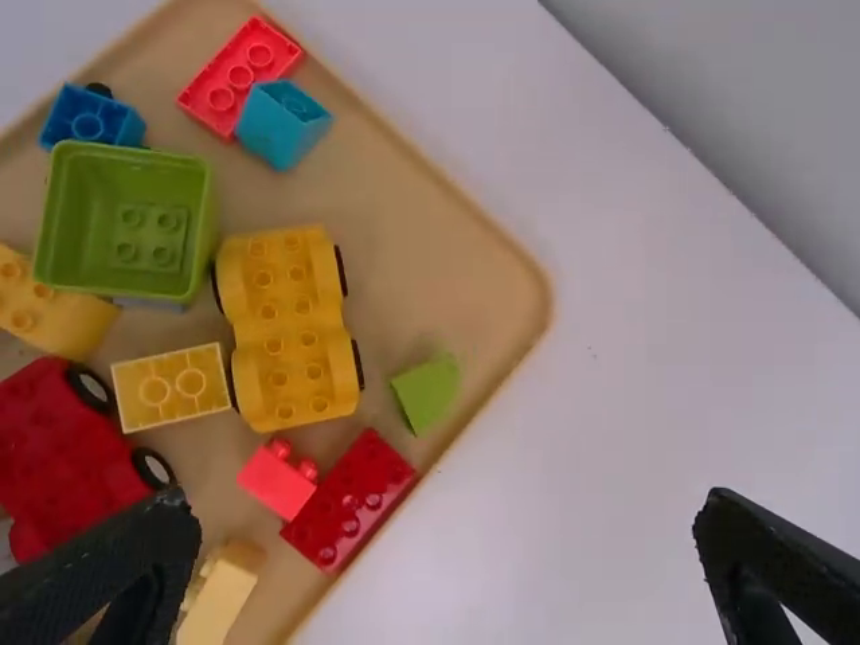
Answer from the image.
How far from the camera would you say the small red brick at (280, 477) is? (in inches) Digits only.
9.3
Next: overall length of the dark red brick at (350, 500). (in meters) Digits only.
0.064
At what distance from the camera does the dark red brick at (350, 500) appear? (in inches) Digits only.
10.0
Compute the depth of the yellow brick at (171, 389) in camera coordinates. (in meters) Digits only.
0.242
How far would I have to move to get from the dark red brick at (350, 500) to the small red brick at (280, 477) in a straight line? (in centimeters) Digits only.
3.6
